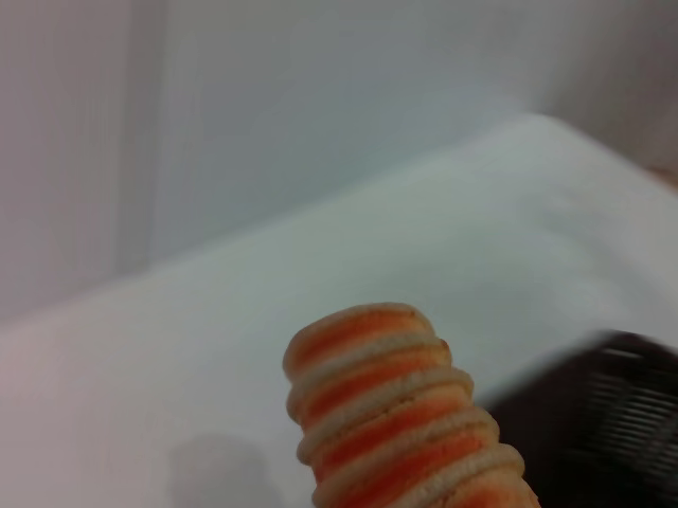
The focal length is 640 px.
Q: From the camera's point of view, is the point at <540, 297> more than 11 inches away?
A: Yep.
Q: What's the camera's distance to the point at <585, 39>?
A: 74.7 centimeters.
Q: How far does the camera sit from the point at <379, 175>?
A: 65.5 centimeters.
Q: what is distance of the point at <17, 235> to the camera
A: 41.8 centimeters.
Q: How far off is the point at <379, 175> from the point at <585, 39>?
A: 30.7 centimeters.
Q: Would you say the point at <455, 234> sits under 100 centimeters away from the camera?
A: Yep.
